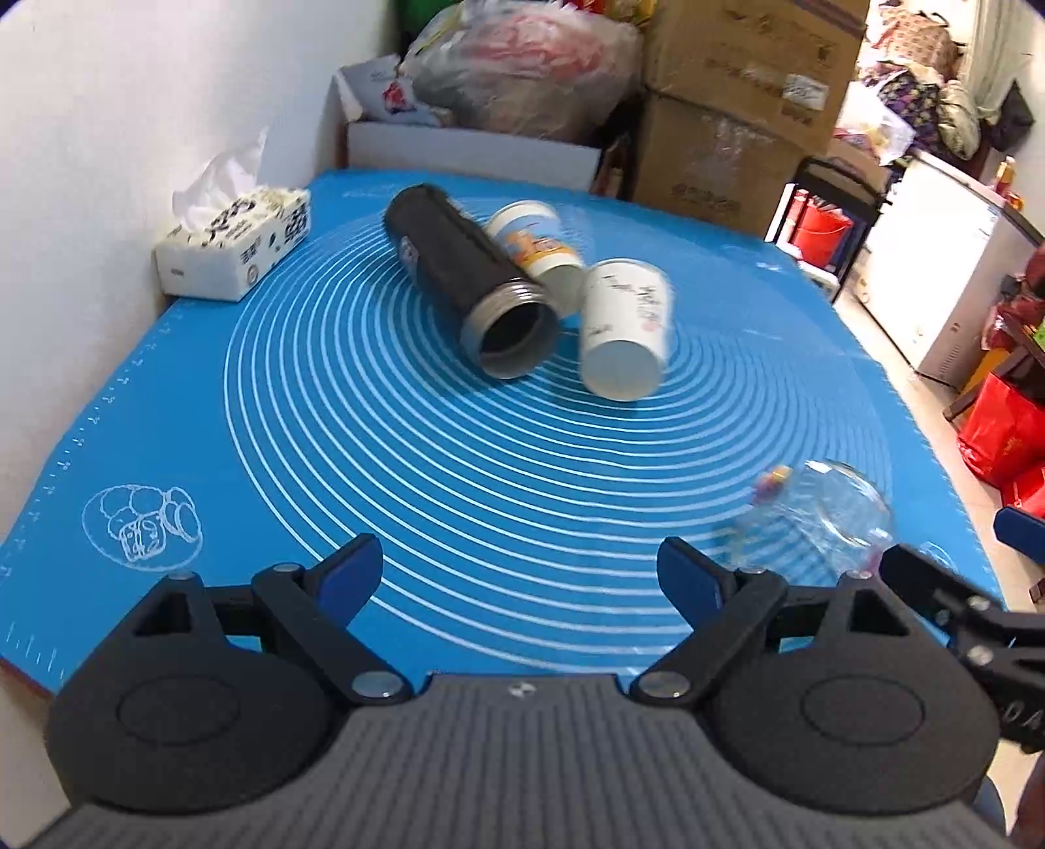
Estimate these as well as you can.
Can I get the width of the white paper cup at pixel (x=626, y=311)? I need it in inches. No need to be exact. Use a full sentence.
The span of the white paper cup at pixel (x=626, y=311) from edge to edge is 2in.
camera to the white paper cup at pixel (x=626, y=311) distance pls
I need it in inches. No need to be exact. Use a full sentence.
From the look of it, the white paper cup at pixel (x=626, y=311) is 11in from the camera.
